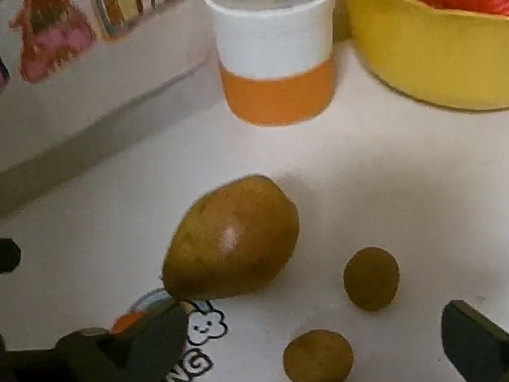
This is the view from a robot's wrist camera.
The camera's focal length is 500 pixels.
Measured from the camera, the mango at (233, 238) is 21.7 cm away.
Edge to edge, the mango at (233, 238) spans 6.4 cm.
